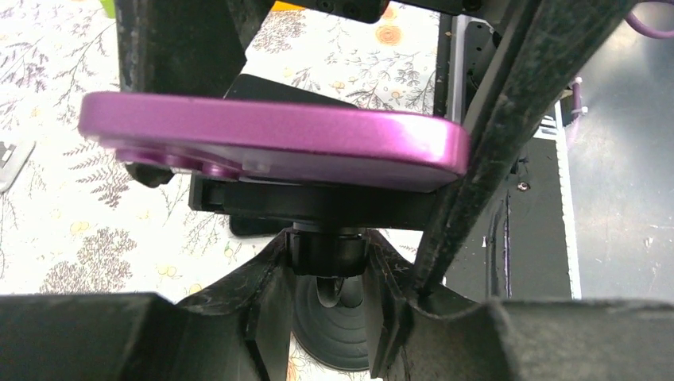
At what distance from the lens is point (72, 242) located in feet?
1.015

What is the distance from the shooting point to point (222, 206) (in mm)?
104

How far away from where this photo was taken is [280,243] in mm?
119

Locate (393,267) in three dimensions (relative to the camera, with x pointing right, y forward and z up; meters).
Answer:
(0.016, 0.097, -0.021)

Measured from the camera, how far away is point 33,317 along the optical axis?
0.105 feet

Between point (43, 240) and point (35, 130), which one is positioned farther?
point (35, 130)

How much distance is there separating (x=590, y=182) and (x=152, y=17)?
0.424m

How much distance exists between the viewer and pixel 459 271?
31.7 centimetres

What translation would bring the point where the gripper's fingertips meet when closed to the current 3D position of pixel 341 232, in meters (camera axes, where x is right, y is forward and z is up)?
(0.003, -0.042, 0.007)

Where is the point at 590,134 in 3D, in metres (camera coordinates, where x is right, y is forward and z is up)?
(0.288, 0.387, 0.068)

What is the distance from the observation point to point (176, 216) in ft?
1.066

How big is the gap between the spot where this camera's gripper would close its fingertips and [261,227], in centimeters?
18.3

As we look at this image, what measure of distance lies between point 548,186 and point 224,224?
1.086 feet

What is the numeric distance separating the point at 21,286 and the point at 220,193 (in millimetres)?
311

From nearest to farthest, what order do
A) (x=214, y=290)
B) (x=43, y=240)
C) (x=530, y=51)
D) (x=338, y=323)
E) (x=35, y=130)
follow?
(x=530, y=51), (x=214, y=290), (x=338, y=323), (x=43, y=240), (x=35, y=130)

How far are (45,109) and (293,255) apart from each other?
16.07 inches

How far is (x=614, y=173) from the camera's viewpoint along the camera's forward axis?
368 millimetres

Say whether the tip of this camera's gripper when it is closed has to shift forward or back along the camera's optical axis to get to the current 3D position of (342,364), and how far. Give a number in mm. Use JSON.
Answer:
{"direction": "forward", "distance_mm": 126}

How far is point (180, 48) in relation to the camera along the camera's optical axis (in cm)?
8.4

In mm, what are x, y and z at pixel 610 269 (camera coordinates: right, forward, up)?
(260, 324, -72)

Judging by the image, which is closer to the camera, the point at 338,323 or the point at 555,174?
the point at 338,323

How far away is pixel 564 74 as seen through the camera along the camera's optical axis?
53 millimetres

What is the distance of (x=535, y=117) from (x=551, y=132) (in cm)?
39.4

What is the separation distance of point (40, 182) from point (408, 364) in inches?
16.03

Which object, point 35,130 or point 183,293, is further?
point 35,130

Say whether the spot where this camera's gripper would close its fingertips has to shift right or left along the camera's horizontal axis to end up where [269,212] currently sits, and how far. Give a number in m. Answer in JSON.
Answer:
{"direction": "left", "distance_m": 0.017}

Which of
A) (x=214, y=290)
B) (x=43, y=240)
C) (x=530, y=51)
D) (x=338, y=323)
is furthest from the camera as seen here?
(x=43, y=240)
